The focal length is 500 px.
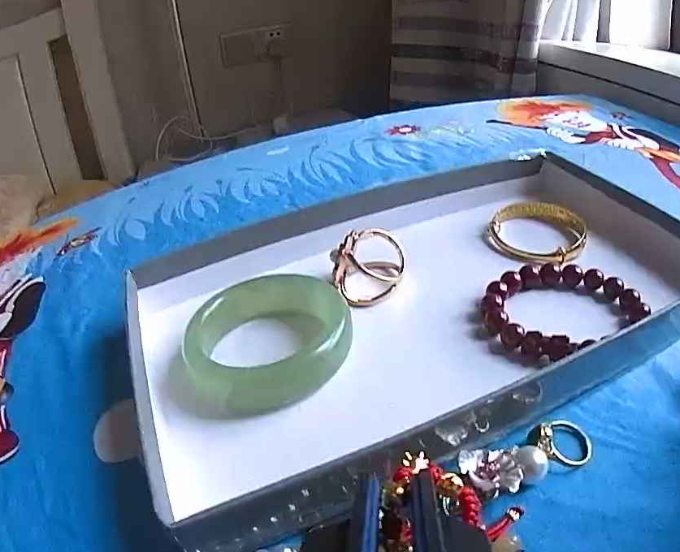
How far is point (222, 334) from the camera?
24.3 centimetres

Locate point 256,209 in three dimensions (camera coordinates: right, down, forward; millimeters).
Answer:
(-64, -51, 378)

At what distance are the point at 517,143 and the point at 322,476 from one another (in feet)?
1.320

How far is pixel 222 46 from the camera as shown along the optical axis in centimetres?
107.8

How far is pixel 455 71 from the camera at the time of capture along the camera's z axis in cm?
92.5

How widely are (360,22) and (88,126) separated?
0.687 meters

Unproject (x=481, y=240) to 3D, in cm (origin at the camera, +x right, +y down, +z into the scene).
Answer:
(8.4, -2.3, 29.3)

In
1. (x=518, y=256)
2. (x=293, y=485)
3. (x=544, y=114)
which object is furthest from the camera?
(x=544, y=114)

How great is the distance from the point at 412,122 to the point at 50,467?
0.471 m

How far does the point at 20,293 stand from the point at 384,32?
1117mm

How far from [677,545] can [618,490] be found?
31 millimetres

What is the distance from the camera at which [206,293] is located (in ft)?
0.922

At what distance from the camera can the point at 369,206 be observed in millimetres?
306

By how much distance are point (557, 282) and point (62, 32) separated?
1.128 metres

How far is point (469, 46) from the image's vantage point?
901 millimetres

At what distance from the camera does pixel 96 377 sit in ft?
0.782

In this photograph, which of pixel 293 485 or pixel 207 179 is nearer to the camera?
pixel 293 485

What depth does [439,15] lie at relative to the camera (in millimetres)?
890

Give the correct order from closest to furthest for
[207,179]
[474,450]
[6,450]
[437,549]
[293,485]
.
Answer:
[437,549], [293,485], [474,450], [6,450], [207,179]

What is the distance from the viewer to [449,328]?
0.231 m

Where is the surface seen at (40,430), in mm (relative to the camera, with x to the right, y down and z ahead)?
(-153, 69, 211)

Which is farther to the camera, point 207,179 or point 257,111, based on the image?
point 257,111

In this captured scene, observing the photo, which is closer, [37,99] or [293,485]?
[293,485]
